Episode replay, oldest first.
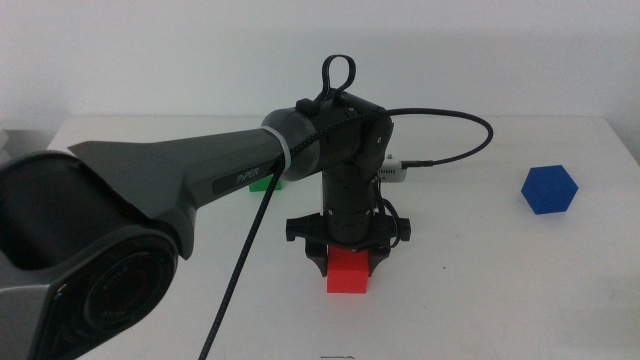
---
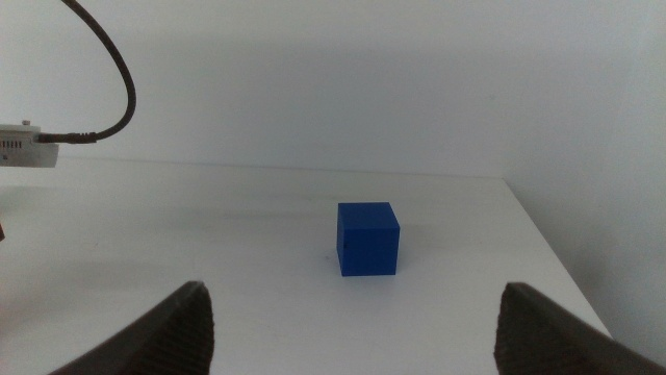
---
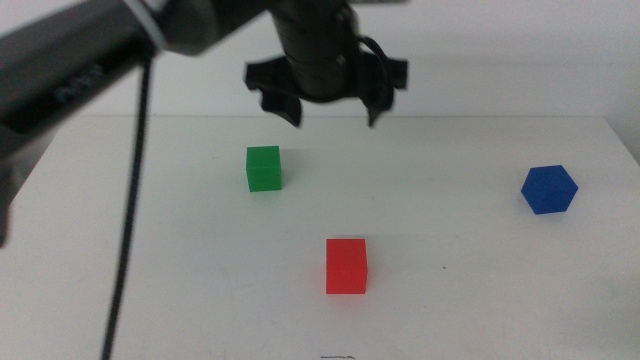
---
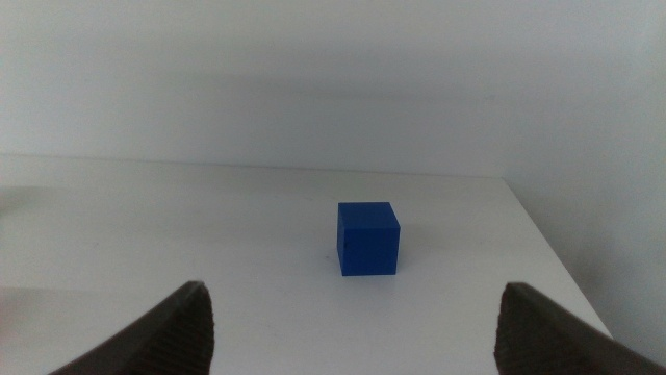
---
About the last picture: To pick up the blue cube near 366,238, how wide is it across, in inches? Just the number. 2.2
